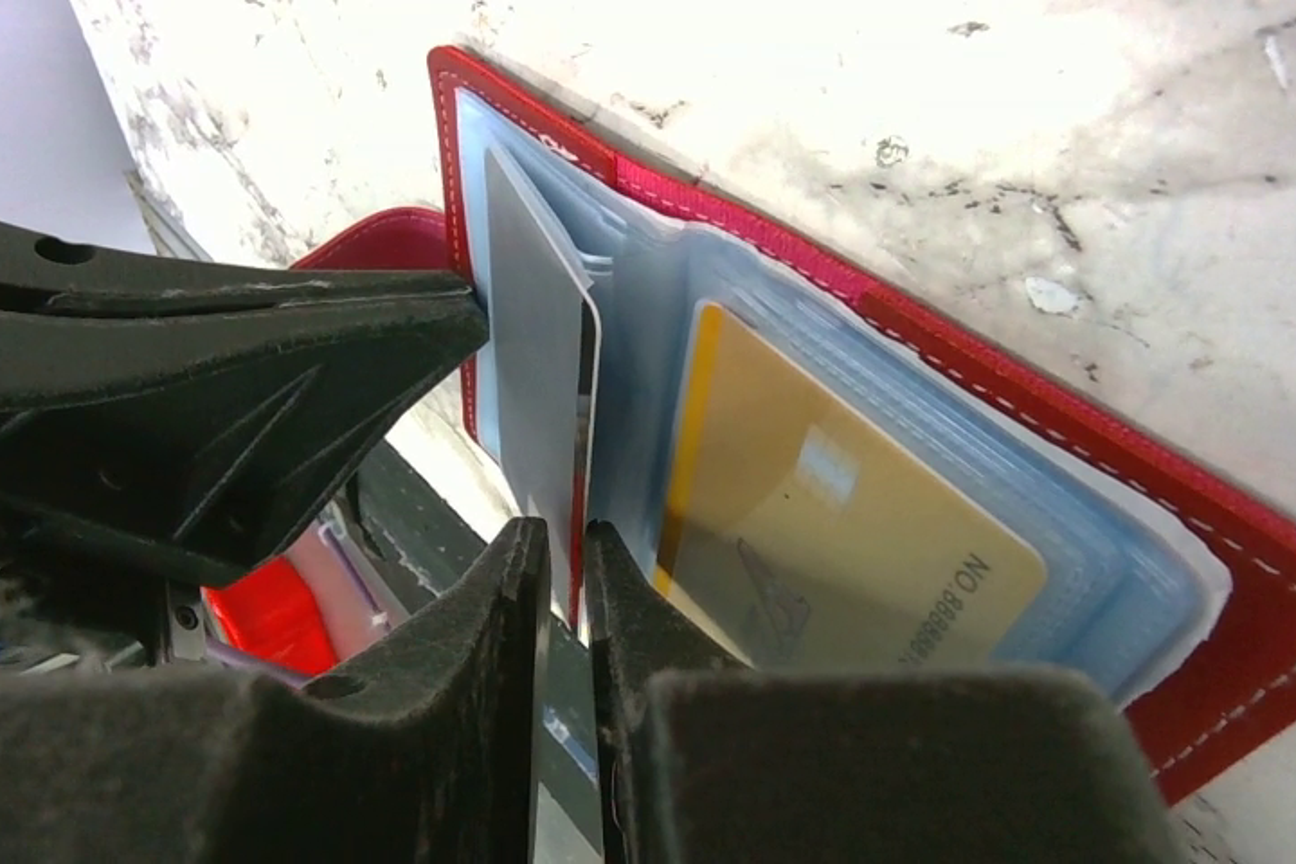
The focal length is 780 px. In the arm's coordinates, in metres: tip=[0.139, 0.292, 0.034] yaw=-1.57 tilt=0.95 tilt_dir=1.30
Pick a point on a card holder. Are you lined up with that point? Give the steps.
Card holder: pixel (1269, 666)
Where the gripper would land if lowered straight down: (655, 489)
Gap right in the picture ≈ 0.091 m
Gap up in the picture ≈ 0.044 m (measured parallel to the ground, though from here the point appears below the landing spot)
Picture right, in the arm's axes = (cos(yaw), sin(yaw)) = (cos(-1.57), sin(-1.57)) = (0.001, -1.000)
Picture up, in the arm's axes = (-sin(yaw), cos(yaw)) = (1.000, 0.001)
Move = gap right · picture right + gap up · picture up = 0.091 · (0.001, -1.000) + 0.044 · (1.000, 0.001) = (0.044, -0.091) m
New position = tip + move = (0.139, 0.292) + (0.044, -0.091) = (0.183, 0.201) m
Distance to move = √(0.044² + (-0.091)²) = 0.101 m
Lined up (within 0.02 m)? 0.101 ≥ 0.02, so no
